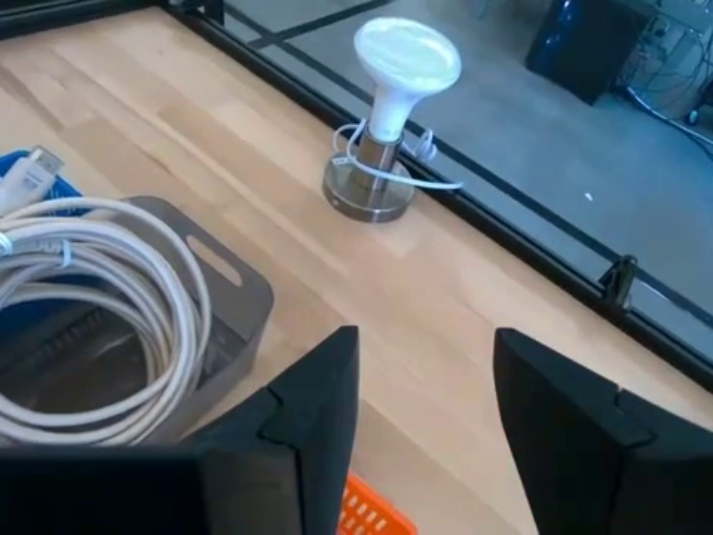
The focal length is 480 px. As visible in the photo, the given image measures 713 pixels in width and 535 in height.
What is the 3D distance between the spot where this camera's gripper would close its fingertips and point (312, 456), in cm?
4.9

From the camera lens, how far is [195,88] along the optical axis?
0.58 meters

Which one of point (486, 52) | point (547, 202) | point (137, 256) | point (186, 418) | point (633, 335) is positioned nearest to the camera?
point (137, 256)

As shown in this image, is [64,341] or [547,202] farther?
[547,202]

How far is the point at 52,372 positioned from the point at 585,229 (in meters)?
1.96

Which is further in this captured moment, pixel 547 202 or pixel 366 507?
pixel 547 202

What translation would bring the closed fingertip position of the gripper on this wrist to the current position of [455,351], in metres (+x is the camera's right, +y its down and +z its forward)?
(0.071, 0.057, 0.318)

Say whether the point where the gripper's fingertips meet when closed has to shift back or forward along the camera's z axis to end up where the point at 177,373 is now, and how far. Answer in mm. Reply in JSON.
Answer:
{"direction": "forward", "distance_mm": 196}

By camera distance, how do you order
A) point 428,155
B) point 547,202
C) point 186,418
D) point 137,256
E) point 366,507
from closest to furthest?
point 366,507 → point 137,256 → point 186,418 → point 428,155 → point 547,202

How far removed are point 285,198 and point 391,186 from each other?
0.11 meters

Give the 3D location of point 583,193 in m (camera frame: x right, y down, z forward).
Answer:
(0.998, -0.324, 2.068)

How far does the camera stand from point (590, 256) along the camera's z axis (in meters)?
1.82

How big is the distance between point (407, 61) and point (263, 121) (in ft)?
0.76

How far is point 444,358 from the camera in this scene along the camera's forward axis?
42.0 centimetres

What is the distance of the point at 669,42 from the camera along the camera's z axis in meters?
2.69

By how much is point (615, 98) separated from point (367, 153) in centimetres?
279.6

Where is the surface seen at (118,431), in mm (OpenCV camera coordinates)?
(-135, 93, 283)

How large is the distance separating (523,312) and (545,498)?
0.41 m

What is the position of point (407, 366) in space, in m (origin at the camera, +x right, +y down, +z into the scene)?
(0.044, 0.083, 0.409)

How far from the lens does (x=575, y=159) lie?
2.22 metres

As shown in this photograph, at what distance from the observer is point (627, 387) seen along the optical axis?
1.433 ft

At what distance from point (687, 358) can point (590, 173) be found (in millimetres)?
1960

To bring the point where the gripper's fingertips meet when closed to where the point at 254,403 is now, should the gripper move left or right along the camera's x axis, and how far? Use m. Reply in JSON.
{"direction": "left", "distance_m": 0.032}

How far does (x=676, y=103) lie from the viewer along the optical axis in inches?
108.18

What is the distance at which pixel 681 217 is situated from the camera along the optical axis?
210.8 centimetres

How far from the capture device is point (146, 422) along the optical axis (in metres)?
0.29

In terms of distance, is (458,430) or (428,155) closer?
(458,430)
